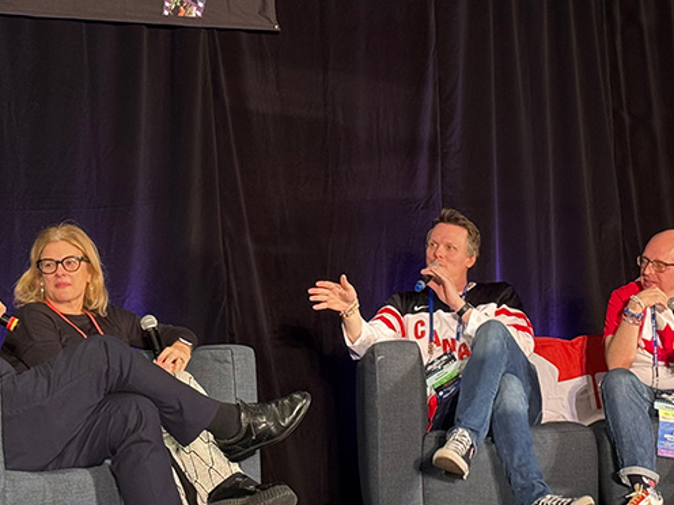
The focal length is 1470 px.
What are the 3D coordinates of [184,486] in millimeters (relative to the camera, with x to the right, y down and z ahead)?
(-358, 550, 3465)

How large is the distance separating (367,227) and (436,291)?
31.0 inches

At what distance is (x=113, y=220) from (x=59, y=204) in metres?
0.19

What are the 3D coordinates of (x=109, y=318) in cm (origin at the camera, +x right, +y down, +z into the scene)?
(-61, 18, 399)

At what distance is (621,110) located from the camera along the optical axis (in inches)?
237

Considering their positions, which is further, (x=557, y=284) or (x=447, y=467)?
(x=557, y=284)

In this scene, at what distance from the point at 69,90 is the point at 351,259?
1.16 meters

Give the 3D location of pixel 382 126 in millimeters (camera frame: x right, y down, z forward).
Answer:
(168, -462, 5408)

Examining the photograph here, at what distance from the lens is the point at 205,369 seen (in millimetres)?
4022

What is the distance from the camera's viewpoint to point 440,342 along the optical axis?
4.56 m

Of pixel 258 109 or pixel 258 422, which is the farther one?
pixel 258 109

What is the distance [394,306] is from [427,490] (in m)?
0.64

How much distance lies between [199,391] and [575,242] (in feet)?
8.75

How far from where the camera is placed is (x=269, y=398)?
505cm

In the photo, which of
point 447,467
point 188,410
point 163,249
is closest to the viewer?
point 188,410

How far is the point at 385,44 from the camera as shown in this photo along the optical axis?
5.45 m

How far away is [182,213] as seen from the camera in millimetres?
4944

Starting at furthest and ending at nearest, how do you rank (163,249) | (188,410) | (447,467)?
(163,249) > (447,467) > (188,410)

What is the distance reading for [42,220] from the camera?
472cm

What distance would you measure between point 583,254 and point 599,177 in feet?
1.14

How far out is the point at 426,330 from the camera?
4.59 meters

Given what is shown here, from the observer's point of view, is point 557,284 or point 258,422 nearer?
point 258,422

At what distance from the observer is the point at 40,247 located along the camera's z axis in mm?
3987
